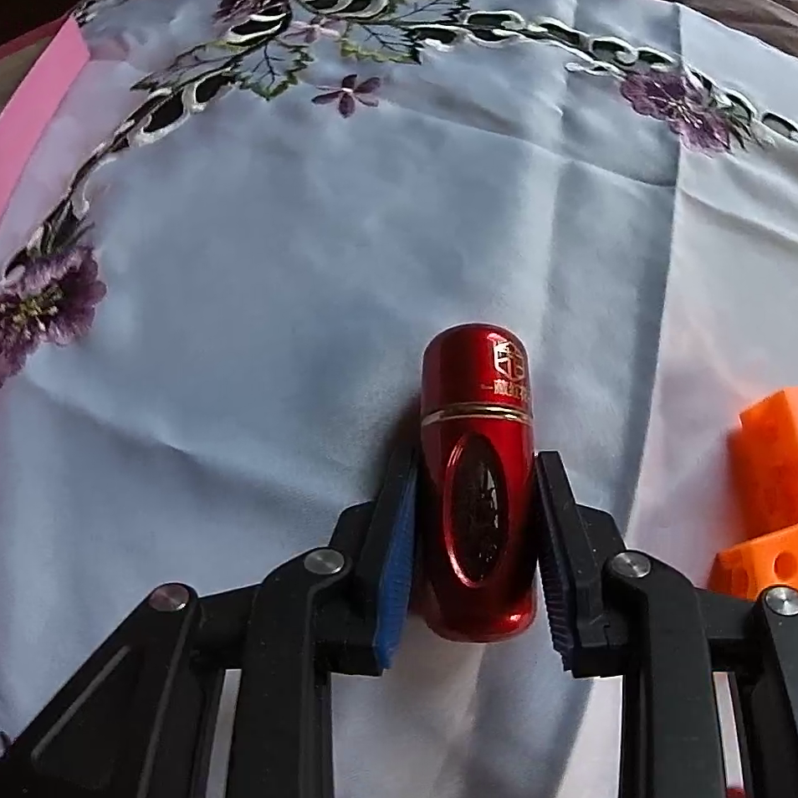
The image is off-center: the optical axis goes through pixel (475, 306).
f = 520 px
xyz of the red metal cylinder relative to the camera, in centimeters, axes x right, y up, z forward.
(0.0, -3.7, 9.8)
